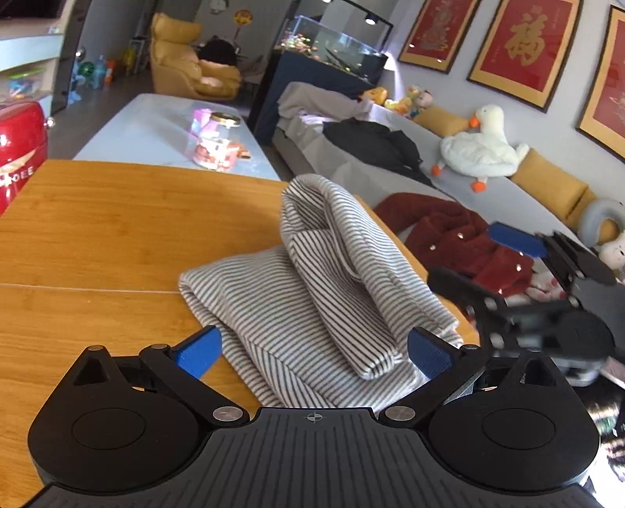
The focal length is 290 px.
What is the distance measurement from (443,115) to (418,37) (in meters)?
1.034

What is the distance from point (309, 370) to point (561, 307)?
0.526ft

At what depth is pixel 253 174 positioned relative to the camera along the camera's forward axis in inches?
30.70

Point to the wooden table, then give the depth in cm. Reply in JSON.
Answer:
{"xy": [117, 235], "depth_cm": 24.7}

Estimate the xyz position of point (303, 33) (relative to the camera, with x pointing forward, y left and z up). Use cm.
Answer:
(189.6, 8.3, 187.5)

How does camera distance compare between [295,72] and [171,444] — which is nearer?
[171,444]

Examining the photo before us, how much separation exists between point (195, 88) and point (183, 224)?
200.5 centimetres

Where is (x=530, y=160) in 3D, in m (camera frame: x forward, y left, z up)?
(1.189, -1.161, 0.529)

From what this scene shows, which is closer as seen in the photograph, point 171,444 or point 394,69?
point 171,444

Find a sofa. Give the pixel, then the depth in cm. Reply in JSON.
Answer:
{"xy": [488, 192], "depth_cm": 128.3}

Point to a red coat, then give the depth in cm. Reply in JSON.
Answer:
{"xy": [457, 238], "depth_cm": 77.3}

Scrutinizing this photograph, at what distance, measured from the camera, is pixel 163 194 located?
0.333 m

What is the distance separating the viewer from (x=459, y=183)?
1.415 m

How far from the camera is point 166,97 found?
123.6 cm

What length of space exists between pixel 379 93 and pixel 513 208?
5.468 feet

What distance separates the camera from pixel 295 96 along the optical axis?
198.4 centimetres

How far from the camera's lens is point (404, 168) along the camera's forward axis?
1394 mm

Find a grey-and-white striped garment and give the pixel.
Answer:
(313, 289)

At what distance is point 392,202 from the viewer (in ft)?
3.308

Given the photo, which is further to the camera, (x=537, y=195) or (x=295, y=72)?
(x=295, y=72)

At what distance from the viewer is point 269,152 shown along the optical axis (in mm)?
2249
